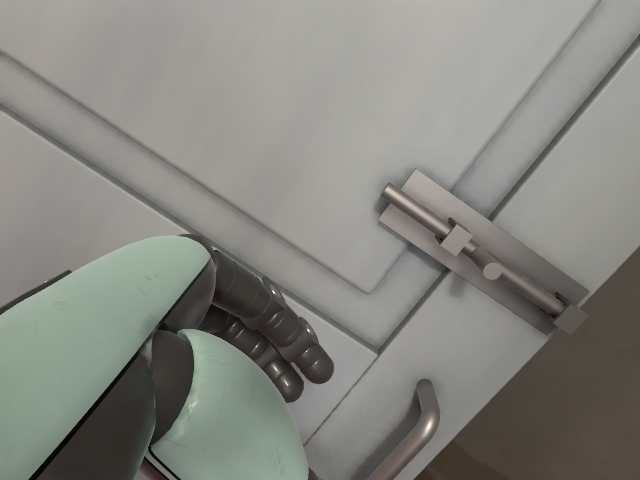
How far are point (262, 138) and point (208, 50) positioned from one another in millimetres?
61

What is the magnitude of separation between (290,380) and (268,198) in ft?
0.44

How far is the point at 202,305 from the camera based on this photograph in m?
0.11

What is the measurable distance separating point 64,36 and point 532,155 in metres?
0.30

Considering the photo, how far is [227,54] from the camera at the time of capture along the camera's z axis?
267 millimetres

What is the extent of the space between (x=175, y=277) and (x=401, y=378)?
249 mm

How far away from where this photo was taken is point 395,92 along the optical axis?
0.871ft

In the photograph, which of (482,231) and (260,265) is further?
(260,265)

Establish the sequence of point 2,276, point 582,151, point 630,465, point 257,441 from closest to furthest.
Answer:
point 257,441
point 582,151
point 2,276
point 630,465

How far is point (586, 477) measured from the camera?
1.19 meters

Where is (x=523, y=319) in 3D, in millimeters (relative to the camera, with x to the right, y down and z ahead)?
(136, 53, 294)

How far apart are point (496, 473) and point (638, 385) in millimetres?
452

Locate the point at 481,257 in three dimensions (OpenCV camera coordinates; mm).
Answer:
(92, 10, 251)

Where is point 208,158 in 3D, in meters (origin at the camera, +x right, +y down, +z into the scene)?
(-0.072, -0.053, 0.285)

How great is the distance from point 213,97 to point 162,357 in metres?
0.23

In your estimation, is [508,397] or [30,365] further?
[508,397]

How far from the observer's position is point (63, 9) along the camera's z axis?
10.50 inches

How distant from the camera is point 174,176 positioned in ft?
0.97

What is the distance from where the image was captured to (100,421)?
0.207 ft

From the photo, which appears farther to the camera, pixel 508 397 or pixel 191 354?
pixel 508 397

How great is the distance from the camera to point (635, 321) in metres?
1.12

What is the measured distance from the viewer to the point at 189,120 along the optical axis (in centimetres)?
28.0

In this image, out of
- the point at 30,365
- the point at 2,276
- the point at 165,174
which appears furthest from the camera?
the point at 2,276
